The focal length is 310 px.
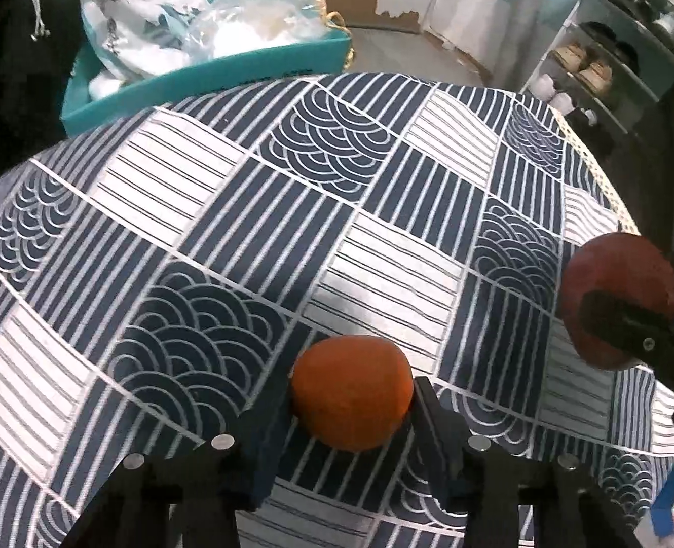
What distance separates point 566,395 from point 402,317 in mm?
123

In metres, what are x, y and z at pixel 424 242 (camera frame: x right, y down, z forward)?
(0.051, -0.019, 0.177)

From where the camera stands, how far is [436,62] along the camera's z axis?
3.717ft

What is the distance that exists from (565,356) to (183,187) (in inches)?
10.15

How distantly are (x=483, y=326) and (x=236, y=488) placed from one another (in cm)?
15.0

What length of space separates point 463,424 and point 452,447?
0.012 meters

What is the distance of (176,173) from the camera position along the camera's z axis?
157 mm

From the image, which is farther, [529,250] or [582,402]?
[529,250]

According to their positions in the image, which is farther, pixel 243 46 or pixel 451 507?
pixel 243 46

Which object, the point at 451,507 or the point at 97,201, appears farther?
the point at 97,201

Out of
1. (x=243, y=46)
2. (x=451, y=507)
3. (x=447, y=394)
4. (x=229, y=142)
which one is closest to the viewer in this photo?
(x=451, y=507)

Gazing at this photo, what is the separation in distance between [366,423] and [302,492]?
5.2 cm

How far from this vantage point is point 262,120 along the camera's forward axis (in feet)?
0.576

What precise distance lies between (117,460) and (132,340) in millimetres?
58

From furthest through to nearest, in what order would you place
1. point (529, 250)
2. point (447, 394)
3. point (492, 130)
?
point (492, 130) > point (529, 250) > point (447, 394)

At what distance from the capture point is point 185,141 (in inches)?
6.29

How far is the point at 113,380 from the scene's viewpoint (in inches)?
4.40

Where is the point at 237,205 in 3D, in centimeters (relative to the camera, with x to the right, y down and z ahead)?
(-5.5, -3.9, 16.3)

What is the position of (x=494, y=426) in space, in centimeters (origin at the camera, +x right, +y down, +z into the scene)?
(8.3, 7.8, 13.4)

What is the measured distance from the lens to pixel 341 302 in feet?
0.504

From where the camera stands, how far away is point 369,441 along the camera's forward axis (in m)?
0.099

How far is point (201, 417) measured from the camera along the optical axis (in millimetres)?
116

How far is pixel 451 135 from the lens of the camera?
21.5 cm
